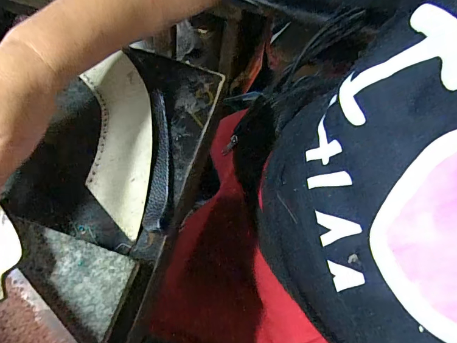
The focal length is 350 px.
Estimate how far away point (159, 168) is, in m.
0.298
